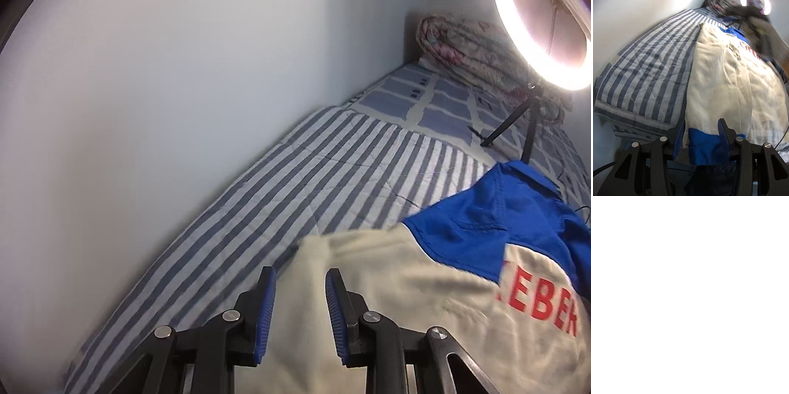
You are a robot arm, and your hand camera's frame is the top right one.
**Question:** Need the closer of pixel [654, 109] and pixel [720, 26] to the camera.
**Answer:** pixel [654, 109]

**Question:** Tell me the distance between the camera and pixel [760, 98]. Measure in m. A rough figure will do.
**Answer:** 0.28

**Question:** Tell me the depth offset from pixel [650, 148] to pixel [719, 24]. Measure in m. A rough figure will do.
**Answer:** 0.47

